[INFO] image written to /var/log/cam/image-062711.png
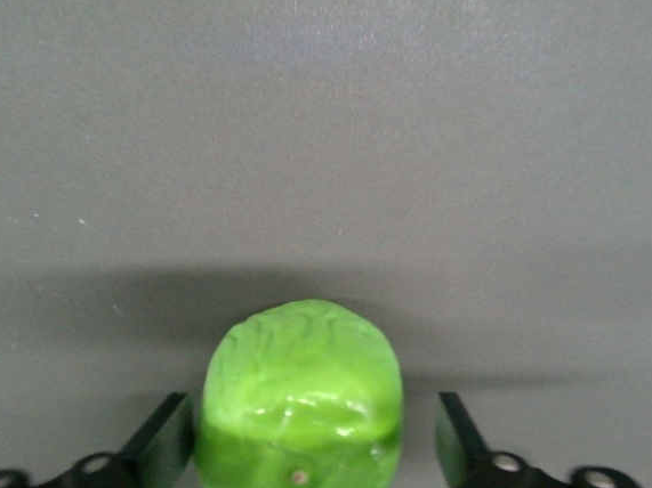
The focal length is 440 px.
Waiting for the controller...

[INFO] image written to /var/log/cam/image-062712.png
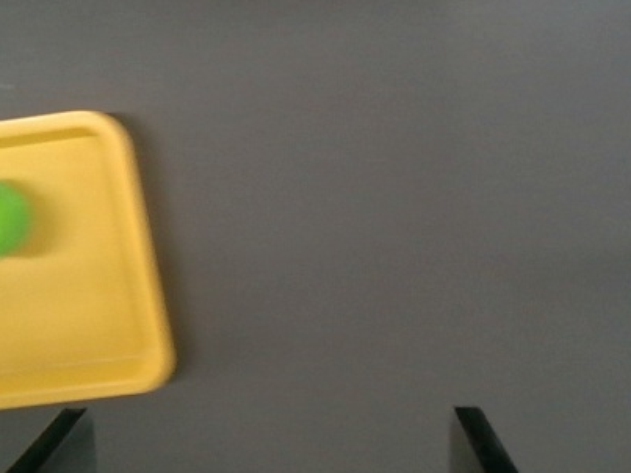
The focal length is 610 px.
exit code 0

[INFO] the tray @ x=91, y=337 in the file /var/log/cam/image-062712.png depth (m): 0.58
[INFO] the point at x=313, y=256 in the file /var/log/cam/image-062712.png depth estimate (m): 0.57
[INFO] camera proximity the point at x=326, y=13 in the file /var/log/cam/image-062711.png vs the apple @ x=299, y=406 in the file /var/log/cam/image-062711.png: apple @ x=299, y=406 in the file /var/log/cam/image-062711.png
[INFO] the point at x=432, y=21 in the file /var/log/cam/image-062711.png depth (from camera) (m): 0.16
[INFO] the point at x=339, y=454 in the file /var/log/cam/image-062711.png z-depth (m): 0.12
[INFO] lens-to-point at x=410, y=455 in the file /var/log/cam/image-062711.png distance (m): 0.20
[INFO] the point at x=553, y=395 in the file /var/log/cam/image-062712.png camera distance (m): 0.61
